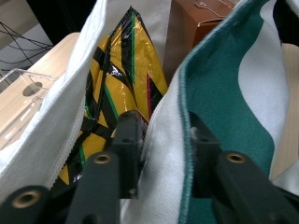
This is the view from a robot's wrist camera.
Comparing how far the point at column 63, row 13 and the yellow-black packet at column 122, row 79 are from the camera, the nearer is the yellow-black packet at column 122, row 79.
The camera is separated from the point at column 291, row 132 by 285 millimetres.
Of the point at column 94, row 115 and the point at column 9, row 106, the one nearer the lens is the point at column 94, row 115.
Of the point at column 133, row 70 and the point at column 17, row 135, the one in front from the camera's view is the point at column 133, row 70.
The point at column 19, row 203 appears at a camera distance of 57 millimetres.
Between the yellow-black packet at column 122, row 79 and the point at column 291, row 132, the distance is 251 millimetres.
